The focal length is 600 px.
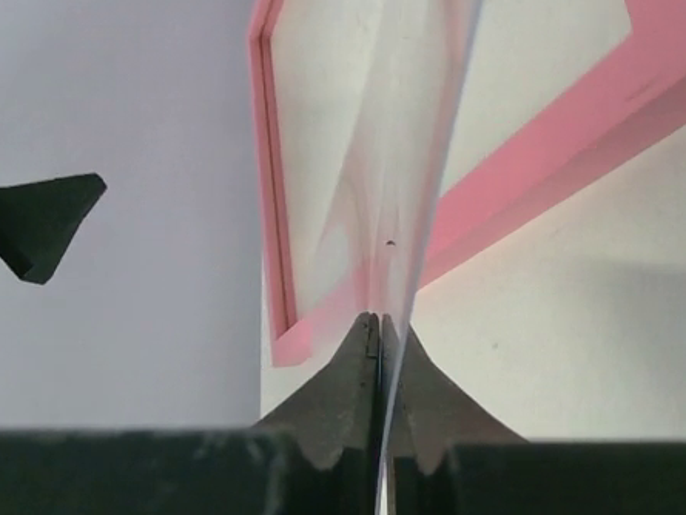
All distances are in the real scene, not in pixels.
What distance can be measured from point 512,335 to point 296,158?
0.330 meters

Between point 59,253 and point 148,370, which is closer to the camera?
point 59,253

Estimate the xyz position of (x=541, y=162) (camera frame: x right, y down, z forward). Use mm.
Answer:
(62, -30, 184)

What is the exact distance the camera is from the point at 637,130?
0.507ft

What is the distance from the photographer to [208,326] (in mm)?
709

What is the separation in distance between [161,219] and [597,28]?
1.860 ft

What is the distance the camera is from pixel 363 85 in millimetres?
367

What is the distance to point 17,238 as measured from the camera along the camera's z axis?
1.245 ft

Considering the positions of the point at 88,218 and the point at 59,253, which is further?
the point at 88,218

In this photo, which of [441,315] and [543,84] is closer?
[543,84]

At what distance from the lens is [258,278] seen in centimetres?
72.2

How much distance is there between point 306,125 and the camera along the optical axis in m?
0.492

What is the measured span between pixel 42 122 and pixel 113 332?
228mm

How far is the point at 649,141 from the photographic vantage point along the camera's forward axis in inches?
6.31

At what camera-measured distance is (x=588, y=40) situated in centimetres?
18.6

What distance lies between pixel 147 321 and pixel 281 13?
0.359 metres

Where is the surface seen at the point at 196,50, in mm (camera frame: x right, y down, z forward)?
(-159, -226, 665)

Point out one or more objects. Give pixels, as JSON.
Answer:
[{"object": "clear sheet", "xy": [426, 108]}]
